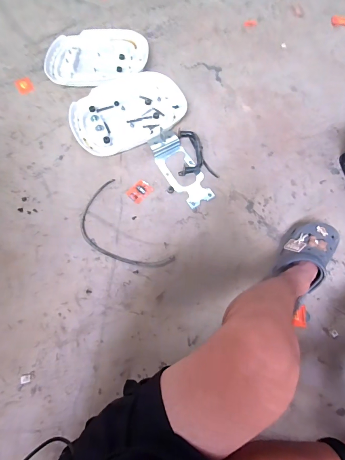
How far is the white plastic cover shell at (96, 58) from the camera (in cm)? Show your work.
Edges: (44, 60), (148, 55)
Actual size ≈ 38.1 cm
Size in the image = √((148 - 44)² + (60 - 55)²) = 104 px
Focal length ≈ 270 px
Depth = focal length × actual size / size in the image = 270 × 38.1 / 104 = 98.9 cm
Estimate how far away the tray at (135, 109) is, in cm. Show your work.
Edges: (72, 133), (181, 90)
Actual size ≈ 38.0 cm
Size in the image = √((181 - 72)² + (133 - 90)²) = 117 px
Depth = focal length × actual size / size in the image = 270 × 38.0 / 117 = 87.7 cm
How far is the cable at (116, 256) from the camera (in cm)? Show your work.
Edges: (101, 185), (164, 266)
Actual size ≈ 27.6 cm
Size in the image = √((164 - 101)² + (266 - 185)²) = 103 px
Depth = focal length × actual size / size in the image = 270 × 27.6 / 103 = 72.3 cm
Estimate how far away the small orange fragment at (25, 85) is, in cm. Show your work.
Edges: (16, 89), (32, 83)
Actual size ≈ 5.9 cm
Size in the image = √((32 - 16)² + (89 - 83)²) = 17 px
Depth = focal length × actual size / size in the image = 270 × 5.9 / 17 = 93.7 cm
